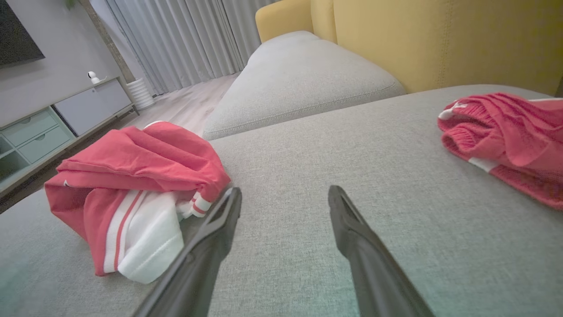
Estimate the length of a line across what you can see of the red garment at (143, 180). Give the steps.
True size ≈ 16.8 cm
Edges: (68, 225), (207, 142)
Size in pixels = sqrt((207 - 68)^2 + (225 - 142)^2) = 162 px
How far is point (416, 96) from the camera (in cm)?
34.8
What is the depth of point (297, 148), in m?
0.278
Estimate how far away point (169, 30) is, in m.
3.110
